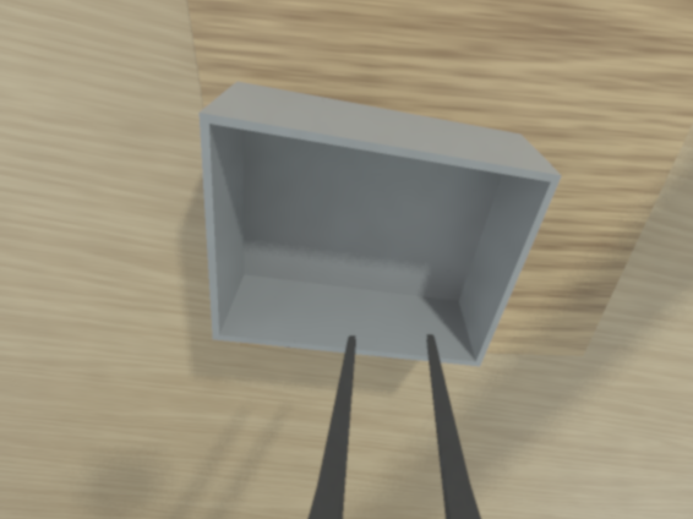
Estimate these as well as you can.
required lateral move for the spot at pixel [660, 315]: right
remaining stroke from fingertips to the bin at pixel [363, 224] (cm): 10.9
the spot at pixel [513, 31] distance (gripper tips) (cm): 15.9
the bin left/right from fingers (cm): left by 1.6
